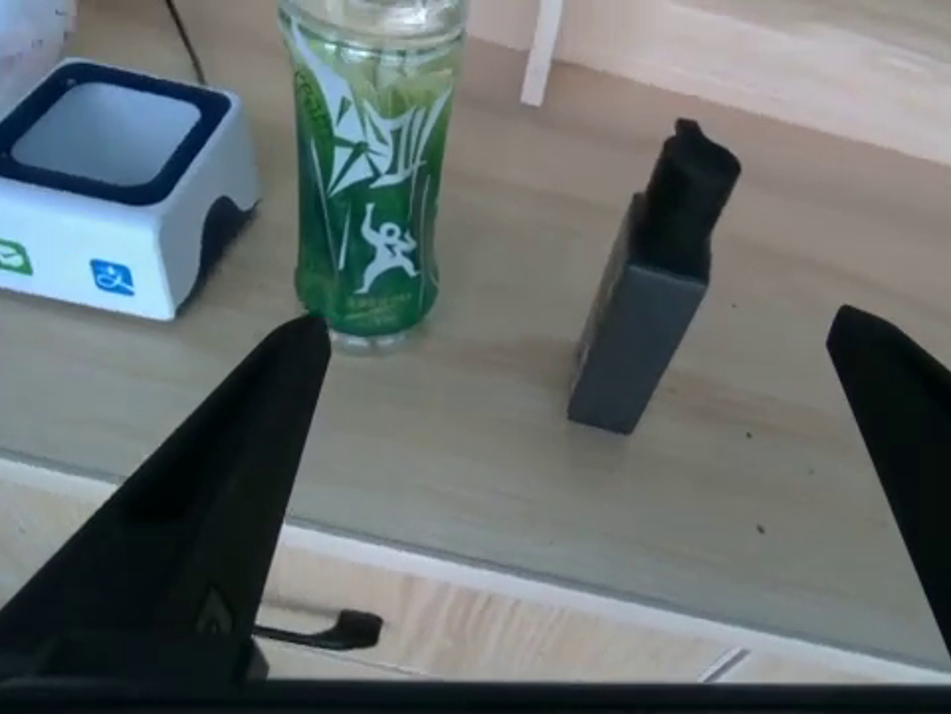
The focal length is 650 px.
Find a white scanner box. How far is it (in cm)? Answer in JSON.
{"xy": [92, 187], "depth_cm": 28.3}
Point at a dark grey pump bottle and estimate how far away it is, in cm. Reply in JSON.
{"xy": [648, 308], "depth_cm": 26.3}
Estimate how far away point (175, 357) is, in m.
0.307
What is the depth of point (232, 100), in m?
0.334
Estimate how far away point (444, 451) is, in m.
0.304
